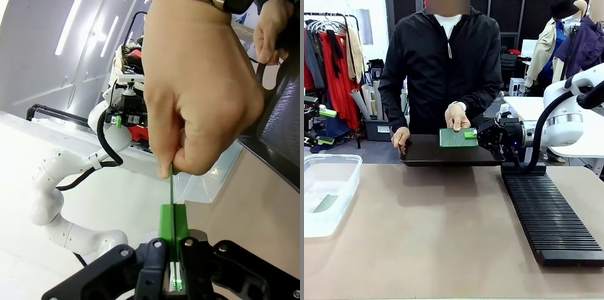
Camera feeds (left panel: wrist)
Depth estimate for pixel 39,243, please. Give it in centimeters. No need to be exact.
218
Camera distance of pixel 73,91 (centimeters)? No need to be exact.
380
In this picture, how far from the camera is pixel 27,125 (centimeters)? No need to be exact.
183
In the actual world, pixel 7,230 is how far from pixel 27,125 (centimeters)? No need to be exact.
133
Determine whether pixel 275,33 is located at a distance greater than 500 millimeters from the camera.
No.
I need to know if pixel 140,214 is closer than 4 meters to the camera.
Yes.
